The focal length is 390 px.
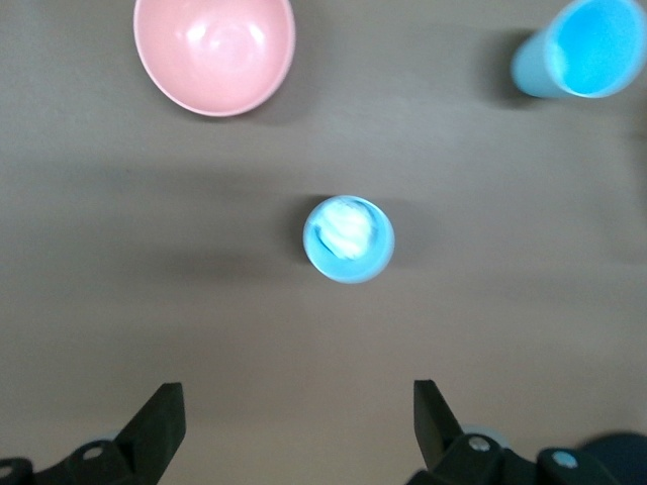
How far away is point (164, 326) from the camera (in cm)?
45.1

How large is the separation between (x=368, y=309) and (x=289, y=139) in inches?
8.19

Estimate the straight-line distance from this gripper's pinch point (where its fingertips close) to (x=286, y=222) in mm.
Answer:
276

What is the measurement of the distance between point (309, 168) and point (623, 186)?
1.118 feet

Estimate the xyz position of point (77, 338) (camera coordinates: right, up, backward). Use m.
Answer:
(-0.291, -0.111, -0.453)

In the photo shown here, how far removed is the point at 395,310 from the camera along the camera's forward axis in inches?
17.79

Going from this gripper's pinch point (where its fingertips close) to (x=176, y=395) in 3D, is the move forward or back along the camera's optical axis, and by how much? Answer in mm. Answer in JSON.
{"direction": "back", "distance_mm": 23}

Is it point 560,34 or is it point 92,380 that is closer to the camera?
point 560,34

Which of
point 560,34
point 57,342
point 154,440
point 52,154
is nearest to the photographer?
point 154,440

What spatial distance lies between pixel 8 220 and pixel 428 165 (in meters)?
0.453

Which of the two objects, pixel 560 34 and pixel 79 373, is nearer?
pixel 560 34

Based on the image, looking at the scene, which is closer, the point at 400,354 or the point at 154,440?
the point at 154,440

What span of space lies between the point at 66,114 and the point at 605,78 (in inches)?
20.13

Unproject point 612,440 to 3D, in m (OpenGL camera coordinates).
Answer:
(0.360, -0.247, -0.488)

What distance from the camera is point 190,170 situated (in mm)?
409

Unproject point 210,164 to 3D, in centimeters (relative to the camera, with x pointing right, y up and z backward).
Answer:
(-12.0, 8.3, -40.8)

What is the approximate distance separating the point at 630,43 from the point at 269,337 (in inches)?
17.41

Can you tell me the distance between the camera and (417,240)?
0.432 meters

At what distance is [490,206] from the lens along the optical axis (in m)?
0.424

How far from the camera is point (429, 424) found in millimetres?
125

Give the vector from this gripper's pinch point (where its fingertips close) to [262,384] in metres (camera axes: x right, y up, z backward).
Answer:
(-0.066, -0.110, -0.308)

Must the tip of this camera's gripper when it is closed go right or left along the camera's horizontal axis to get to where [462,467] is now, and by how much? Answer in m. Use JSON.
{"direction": "right", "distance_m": 0.044}

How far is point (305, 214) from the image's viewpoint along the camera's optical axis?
0.423 meters

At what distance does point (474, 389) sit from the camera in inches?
18.89

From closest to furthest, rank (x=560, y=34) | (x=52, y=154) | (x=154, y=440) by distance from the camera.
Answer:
(x=154, y=440) → (x=560, y=34) → (x=52, y=154)

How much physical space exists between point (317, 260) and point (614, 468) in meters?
0.427

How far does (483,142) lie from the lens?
40.8 centimetres
